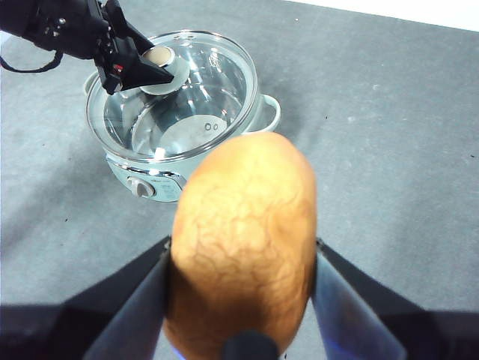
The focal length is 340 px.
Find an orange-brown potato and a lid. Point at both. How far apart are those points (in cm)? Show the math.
Orange-brown potato: at (243, 243), depth ≈ 9.5 cm
Lid: at (140, 125), depth ≈ 54.8 cm
Offset across the image ≈ 19.9 cm
Depth offset = 54.8 - 9.5 = 45.3 cm
Distance = √(offset across the image² + depth offset²) = √(19.9² + 45.3²) = 49.5 cm
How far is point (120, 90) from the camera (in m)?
0.409
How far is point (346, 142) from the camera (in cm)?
54.1
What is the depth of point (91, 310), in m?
0.071
